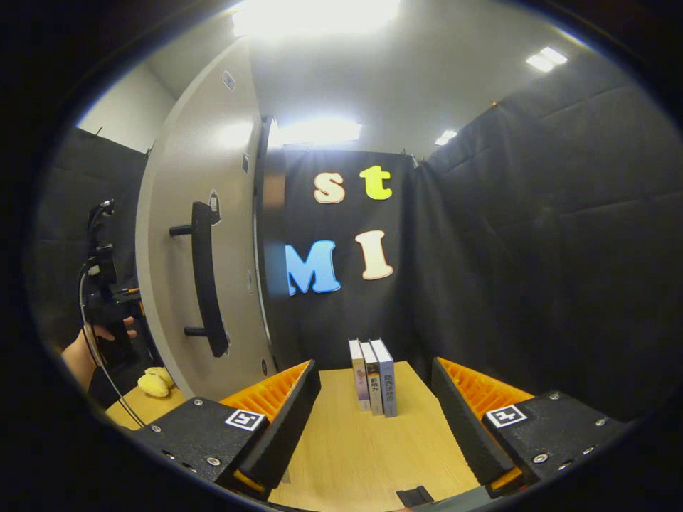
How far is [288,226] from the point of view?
1208 mm

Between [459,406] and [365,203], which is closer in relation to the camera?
[459,406]

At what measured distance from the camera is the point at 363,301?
3.764 ft

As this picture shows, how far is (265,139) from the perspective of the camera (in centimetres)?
46.9

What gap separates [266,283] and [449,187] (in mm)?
1016

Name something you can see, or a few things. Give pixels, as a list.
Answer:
- wooden table (343, 455)

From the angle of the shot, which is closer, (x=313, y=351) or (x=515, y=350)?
(x=515, y=350)

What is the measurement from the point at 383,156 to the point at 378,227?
2.029 feet

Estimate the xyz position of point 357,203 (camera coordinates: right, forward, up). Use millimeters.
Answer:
(88, 1291, 349)

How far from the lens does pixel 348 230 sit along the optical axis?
1240mm

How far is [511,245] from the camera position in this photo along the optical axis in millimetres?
633

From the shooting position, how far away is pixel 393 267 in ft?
3.943

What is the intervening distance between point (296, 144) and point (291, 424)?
1.649 m

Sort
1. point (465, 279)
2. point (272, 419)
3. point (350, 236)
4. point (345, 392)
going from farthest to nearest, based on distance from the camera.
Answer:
point (350, 236) > point (465, 279) > point (345, 392) > point (272, 419)

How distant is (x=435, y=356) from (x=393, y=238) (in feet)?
2.484

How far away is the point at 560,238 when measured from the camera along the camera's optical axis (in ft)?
1.396

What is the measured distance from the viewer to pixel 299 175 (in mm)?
1296

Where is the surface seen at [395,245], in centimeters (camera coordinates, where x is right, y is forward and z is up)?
(29.6, 123.8, 6.6)
